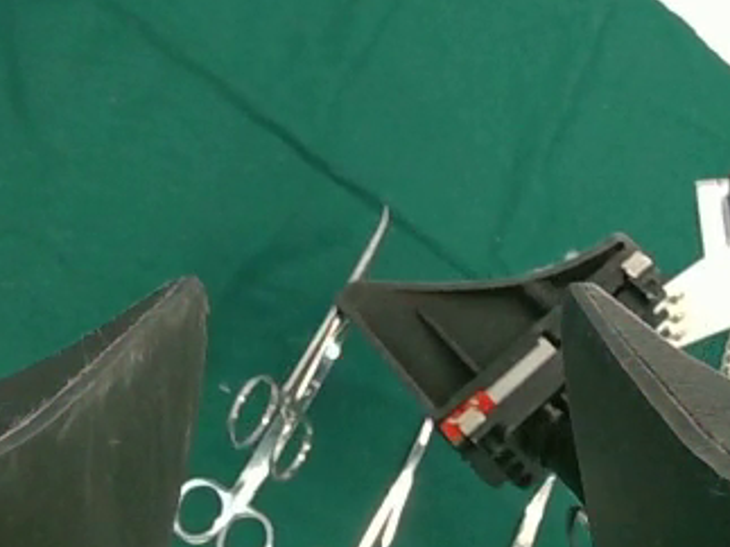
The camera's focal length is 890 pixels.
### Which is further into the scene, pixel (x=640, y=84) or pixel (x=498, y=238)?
I think pixel (x=640, y=84).

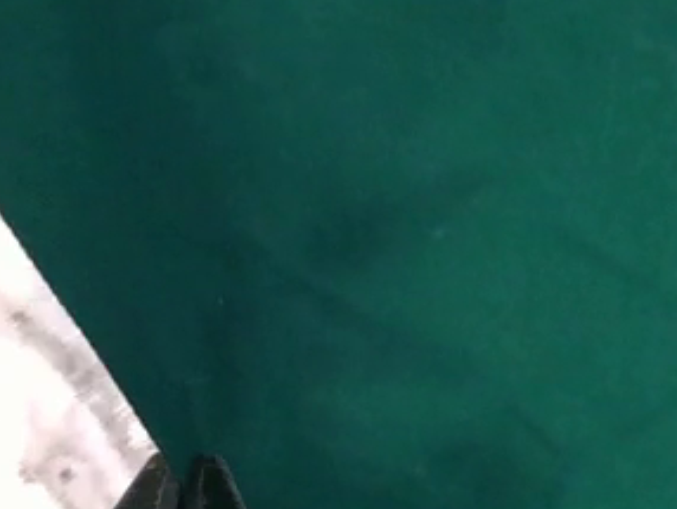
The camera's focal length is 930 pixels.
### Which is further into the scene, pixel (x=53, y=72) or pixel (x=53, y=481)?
I think pixel (x=53, y=481).

